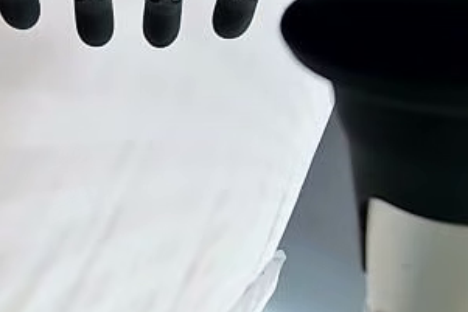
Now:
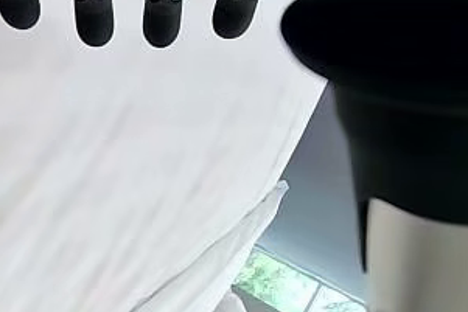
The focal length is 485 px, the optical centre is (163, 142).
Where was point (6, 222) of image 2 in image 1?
out of view
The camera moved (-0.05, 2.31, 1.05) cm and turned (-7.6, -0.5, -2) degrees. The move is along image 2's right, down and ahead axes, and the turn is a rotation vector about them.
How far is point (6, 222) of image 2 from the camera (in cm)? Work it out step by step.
Same point in image 1: out of view, so can't triangulate
Depth by eye: about 29.0 cm
